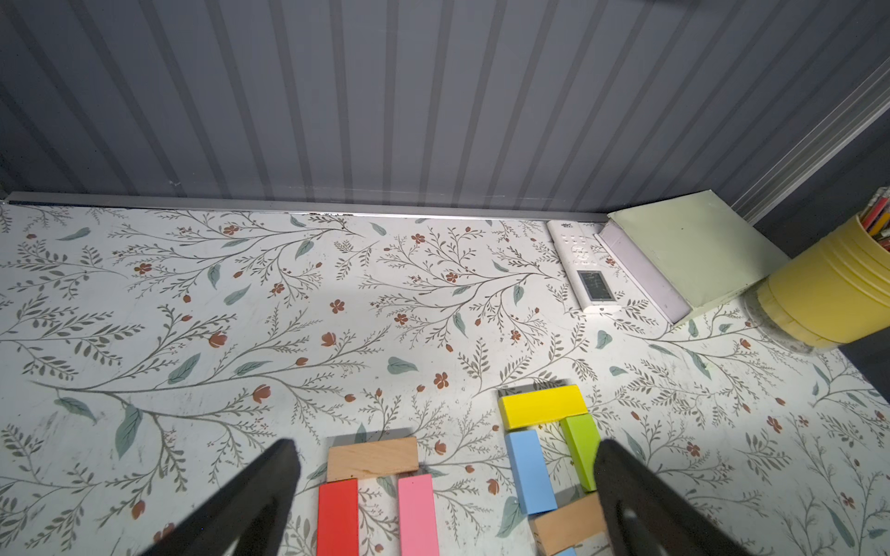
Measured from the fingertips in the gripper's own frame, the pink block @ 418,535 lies 2 centimeters to the left, 19 centimeters down and 7 centimeters forward.
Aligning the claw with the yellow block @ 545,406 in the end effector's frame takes 10 centimeters to the right and 17 centimeters down.
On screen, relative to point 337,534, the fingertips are higher.
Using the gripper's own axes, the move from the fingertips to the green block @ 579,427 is 14 centimeters to the right, 18 centimeters down and 15 centimeters forward.
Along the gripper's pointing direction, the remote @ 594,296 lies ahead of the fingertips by 30 centimeters.
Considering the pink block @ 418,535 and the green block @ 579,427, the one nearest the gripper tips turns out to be the pink block.
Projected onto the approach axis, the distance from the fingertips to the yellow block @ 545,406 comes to 17 centimeters.
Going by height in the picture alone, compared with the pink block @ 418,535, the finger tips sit higher.
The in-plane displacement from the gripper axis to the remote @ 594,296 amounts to 20 centimeters to the right and 12 centimeters down.
